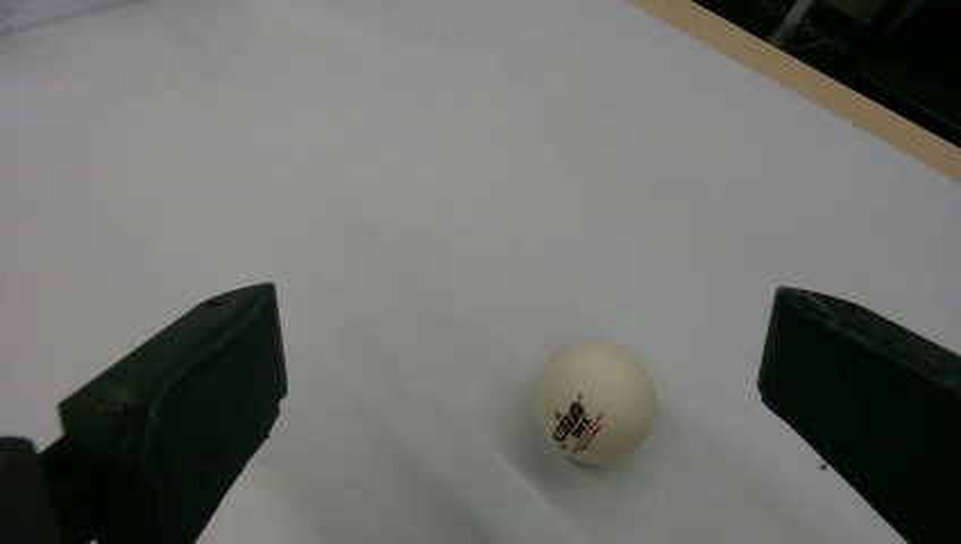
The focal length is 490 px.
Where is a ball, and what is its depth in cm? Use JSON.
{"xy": [594, 402], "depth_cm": 14.4}
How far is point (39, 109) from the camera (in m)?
0.226
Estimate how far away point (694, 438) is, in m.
0.179
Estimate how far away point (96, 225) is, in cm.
19.6
